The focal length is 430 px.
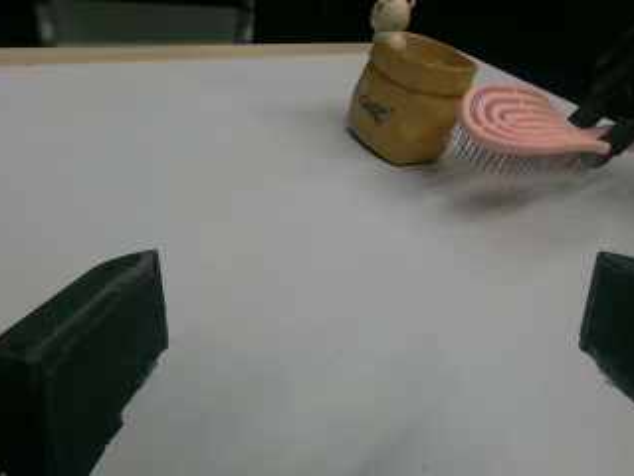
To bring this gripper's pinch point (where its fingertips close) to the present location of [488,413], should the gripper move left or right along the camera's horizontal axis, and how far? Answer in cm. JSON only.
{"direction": "right", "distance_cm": 5.7}

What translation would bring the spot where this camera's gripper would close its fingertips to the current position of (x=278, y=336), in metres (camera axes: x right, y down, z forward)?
(-0.031, 0.035, 0.072)

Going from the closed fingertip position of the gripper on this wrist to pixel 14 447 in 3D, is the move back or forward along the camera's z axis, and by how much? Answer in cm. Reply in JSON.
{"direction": "back", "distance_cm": 5.6}

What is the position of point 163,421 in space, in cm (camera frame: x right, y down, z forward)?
(-5.2, 6.3, 14.9)

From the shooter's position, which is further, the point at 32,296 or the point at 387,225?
the point at 387,225

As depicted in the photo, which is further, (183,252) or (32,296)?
(183,252)

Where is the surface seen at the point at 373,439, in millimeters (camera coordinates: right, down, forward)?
(21, 74, 158)

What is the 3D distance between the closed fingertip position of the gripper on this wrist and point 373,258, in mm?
125

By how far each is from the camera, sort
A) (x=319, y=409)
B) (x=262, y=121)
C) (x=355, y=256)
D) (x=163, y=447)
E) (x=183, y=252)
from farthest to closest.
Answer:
(x=262, y=121) → (x=355, y=256) → (x=183, y=252) → (x=319, y=409) → (x=163, y=447)

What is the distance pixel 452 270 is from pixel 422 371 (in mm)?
77

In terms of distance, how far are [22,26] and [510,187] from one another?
150.9 centimetres

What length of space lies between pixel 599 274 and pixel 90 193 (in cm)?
23.5

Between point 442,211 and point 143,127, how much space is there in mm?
211

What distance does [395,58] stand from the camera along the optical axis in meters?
0.287

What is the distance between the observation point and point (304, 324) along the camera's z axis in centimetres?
19.3

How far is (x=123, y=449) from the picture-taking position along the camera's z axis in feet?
0.458

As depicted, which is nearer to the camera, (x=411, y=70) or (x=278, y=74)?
(x=411, y=70)

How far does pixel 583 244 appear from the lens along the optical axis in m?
0.294

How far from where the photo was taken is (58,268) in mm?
191

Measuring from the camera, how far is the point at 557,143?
27.1 centimetres

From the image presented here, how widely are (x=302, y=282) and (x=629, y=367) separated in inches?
5.96

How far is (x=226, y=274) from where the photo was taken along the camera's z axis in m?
0.207

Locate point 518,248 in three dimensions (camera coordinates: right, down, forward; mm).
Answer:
(131, 7, 274)

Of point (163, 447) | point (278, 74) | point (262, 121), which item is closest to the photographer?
point (163, 447)

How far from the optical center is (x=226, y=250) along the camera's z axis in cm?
21.9

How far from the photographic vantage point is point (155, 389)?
157mm

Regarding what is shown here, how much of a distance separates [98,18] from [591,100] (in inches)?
62.66
